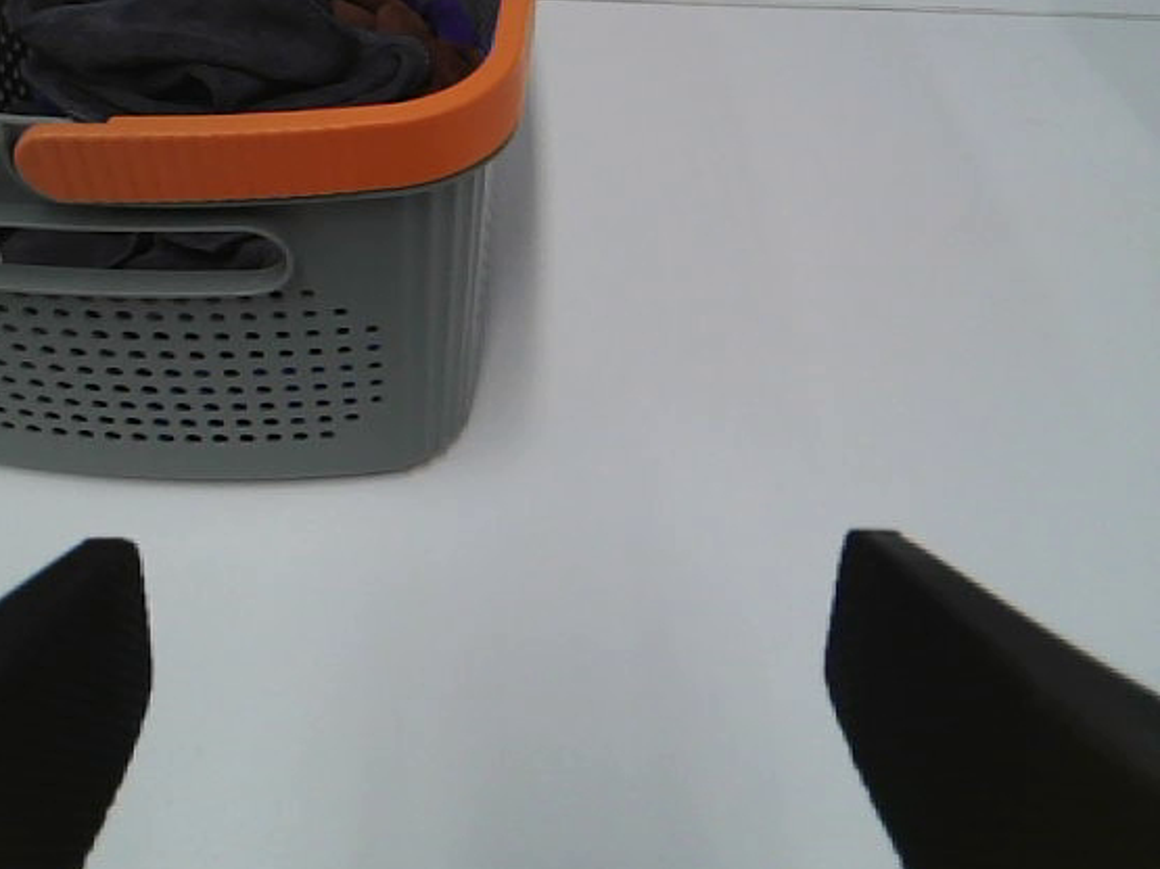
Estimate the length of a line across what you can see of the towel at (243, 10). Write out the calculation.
True size ≈ 20.1 cm
Endpoints: (9, 24), (408, 1)
Size in the image = √((408 - 9)² + (24 - 1)²) = 400 px
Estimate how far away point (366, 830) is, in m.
0.342
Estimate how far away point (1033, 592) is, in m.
0.412
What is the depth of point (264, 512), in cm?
42.2
